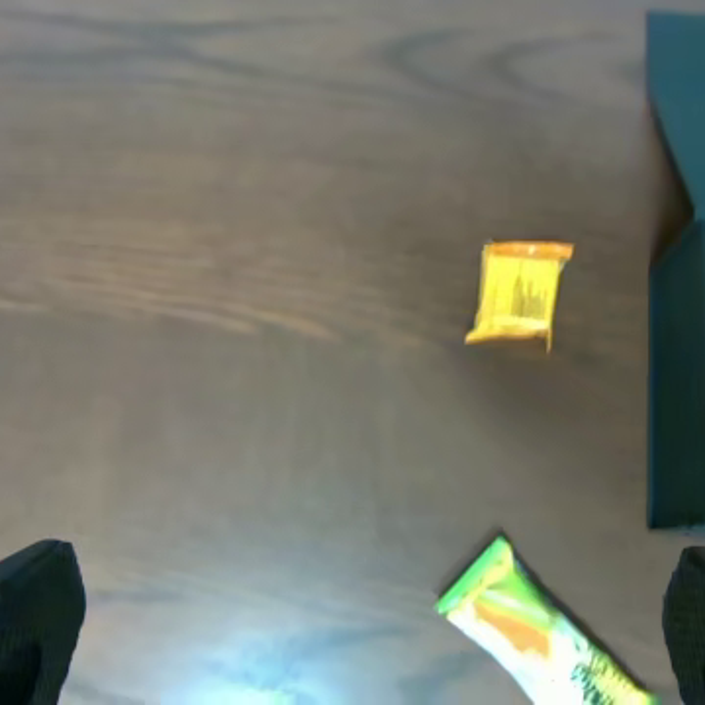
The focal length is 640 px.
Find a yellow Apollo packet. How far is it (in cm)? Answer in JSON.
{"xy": [523, 265], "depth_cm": 43.5}
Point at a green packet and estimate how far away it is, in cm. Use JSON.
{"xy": [496, 604], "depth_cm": 37.4}
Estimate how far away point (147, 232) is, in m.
0.485
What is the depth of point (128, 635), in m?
0.397
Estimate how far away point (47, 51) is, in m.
0.546
